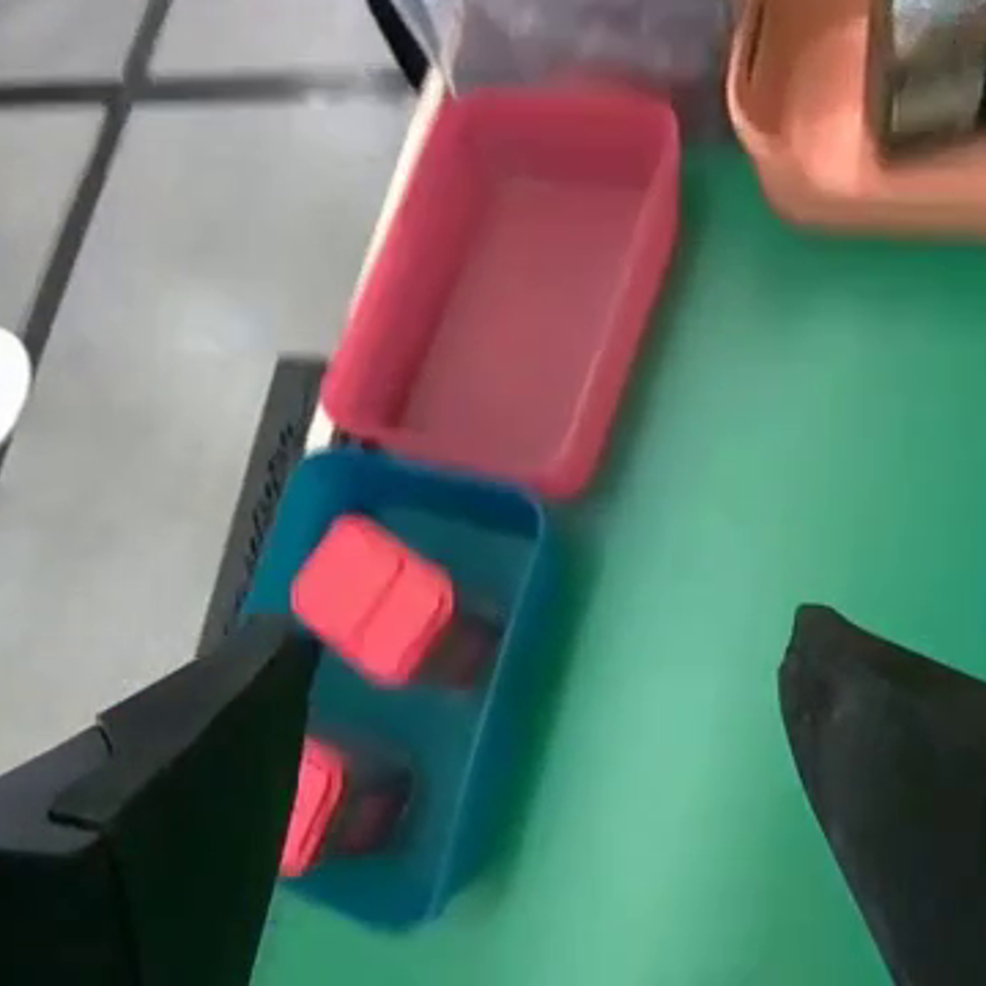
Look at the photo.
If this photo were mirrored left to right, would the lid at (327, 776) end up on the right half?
yes

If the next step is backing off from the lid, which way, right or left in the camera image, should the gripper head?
right

